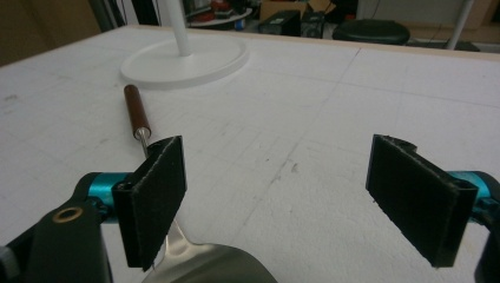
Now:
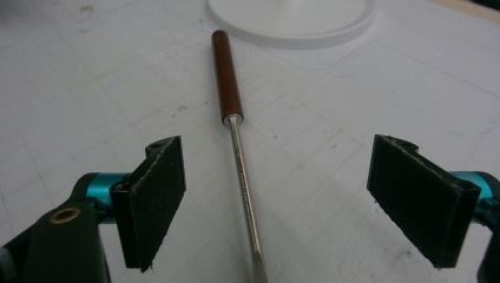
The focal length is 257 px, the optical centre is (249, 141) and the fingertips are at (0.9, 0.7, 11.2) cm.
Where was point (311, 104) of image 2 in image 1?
[206, 114]
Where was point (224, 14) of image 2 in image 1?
[135, 75]
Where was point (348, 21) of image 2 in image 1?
[228, 60]
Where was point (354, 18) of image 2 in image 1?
[234, 57]
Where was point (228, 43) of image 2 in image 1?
[137, 90]
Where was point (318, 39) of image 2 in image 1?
[207, 75]
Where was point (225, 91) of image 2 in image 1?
[135, 117]
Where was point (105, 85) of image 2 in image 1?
[32, 142]
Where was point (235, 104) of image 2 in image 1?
[143, 122]
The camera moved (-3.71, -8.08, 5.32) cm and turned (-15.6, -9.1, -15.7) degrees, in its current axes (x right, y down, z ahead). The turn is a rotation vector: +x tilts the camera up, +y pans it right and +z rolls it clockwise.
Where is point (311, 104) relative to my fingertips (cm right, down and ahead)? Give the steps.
Same point in image 1: (206, 114)
Lens distortion: small
Without the rotation = (206, 114) rotated by (15.6, 9.1, 15.7) degrees = (265, 35)
Parallax in y = 35 − 104 = -69 px
Pixels from centre = 35 − 141 = -106 px
Depth = (focal length × move down − pixels from centre × move ahead) ÷ parallax = (257 × (-8.08) − (-106) × 5.32) ÷ (-69) = (-2076.56 − (-563.92)) ÷ (-69) = -1512.64 ÷ (-69) = 21.9 cm
Right of the camera = (x − centre x) × depth ÷ focal length = (311 − 249) × 21.9 ÷ 257 = 5.3 cm
Down from the camera = (y − centre y) × depth ÷ focal length = (104 − 141) × 21.9 ÷ 257 = -3.2 cm
From the fingertips = (right, down, depth) − fingertips = (5.3, -3.2, 21.9) − (0.9, 0.7, 11.2) = (4.4, -3.9, 10.7) cm
Is that point where the fingertips would close? no
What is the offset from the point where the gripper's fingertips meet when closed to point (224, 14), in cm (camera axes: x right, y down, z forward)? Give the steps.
Same point in image 1: (135, 75)
Lens distortion: small
Without the rotation = (135, 75) rotated by (15.6, 9.1, 15.7) degrees = (203, -27)
Parallax in y = -27 − 14 = -41 px
Pixels from centre = -27 − 141 = -168 px
Depth = (focal length × move down − pixels from centre × move ahead) ÷ parallax = (257 × (-8.08) − (-168) × 5.32) ÷ (-41) = (-2076.56 − (-893.76)) ÷ (-41) = -1182.8 ÷ (-41) = 28.8 cm
Right of the camera = (x − centre x) × depth ÷ focal length = (224 − 249) × 28.8 ÷ 257 = -2.8 cm
Down from the camera = (y − centre y) × depth ÷ focal length = (14 − 141) × 28.8 ÷ 257 = -14.2 cm
From the fingertips = (right, down, depth) − fingertips = (-2.8, -14.2, 28.8) − (0.9, 0.7, 11.2) = (-3.7, -14.9, 17.6) cm
Is that point where the fingertips would close? no
